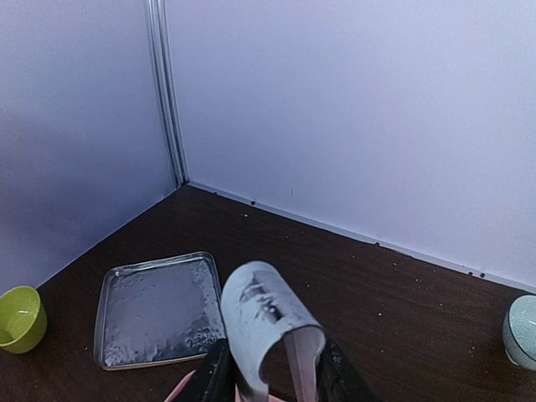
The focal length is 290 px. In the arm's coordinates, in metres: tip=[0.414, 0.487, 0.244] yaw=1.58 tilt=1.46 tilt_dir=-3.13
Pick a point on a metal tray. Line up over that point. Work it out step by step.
Metal tray: at (159, 316)
Going straight down, the gripper lands at: (276, 351)
Offset right in the picture ≈ -0.167 m
Offset up in the picture ≈ 0.169 m
Picture right, in the arm's axes = (cos(yaw), sin(yaw)) = (cos(1.58), sin(1.58)) = (-0.009, 1.000)
Picture up, in the arm's axes = (-sin(yaw), cos(yaw)) = (-1.000, -0.009)
Move = offset right × picture right + offset up × picture up = -0.167 × (-0.009, 1.000) + 0.169 × (-1.000, -0.009) = (-0.167, -0.169) m
Target = tip + move = (0.414, 0.487) + (-0.167, -0.169) = (0.247, 0.318) m
Length of the move = √((-0.167)² + (-0.169)²) = 0.238 m
Already lined up (within 0.02 m)? 0.238 ≥ 0.02, so no
